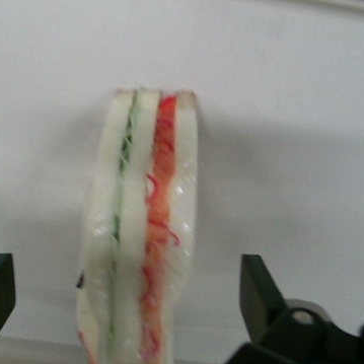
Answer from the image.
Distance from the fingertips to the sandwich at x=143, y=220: 1.8 cm.
